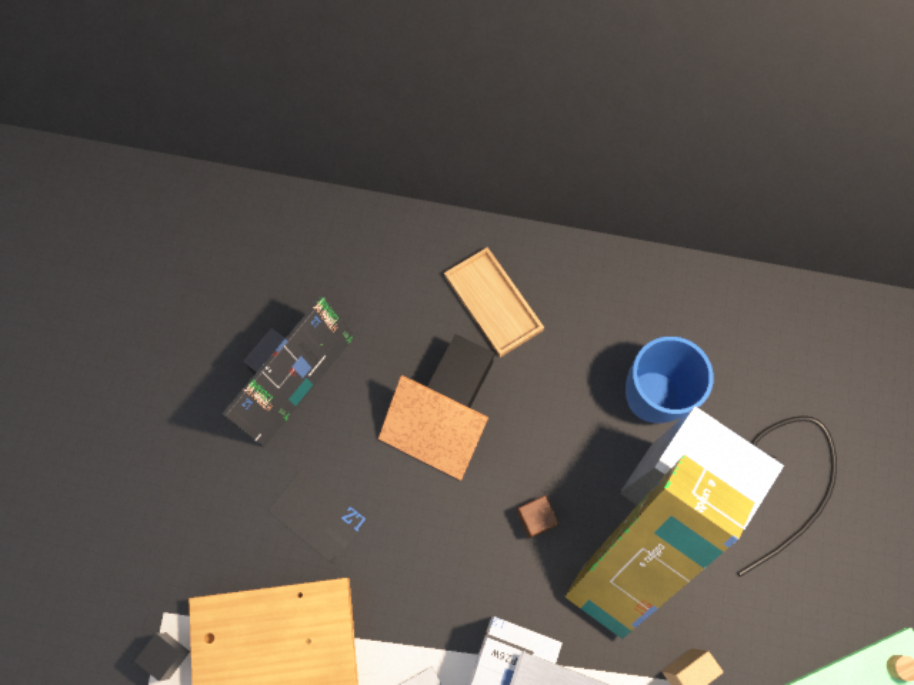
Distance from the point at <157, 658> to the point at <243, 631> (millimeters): 80 mm
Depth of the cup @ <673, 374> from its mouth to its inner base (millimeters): 86 mm
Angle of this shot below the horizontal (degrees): 73°
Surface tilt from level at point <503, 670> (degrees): 0°
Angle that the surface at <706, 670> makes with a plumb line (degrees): 90°
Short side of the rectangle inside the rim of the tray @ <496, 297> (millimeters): 49 mm
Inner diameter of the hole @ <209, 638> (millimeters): 10 mm
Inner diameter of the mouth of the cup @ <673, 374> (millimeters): 69 mm
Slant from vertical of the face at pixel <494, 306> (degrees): 90°
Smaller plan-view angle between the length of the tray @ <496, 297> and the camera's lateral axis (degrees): 57°
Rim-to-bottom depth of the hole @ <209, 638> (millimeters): 10 mm
